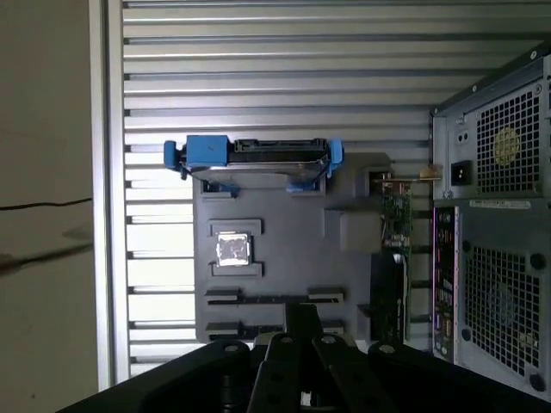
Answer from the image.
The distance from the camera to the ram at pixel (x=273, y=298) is 37.0 cm.
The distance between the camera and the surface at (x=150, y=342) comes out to 38.2 cm.
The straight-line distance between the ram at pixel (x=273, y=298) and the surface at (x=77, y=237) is 107.5 cm.
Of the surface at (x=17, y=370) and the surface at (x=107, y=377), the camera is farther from the surface at (x=17, y=370).
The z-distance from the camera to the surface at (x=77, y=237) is 118.8 cm.
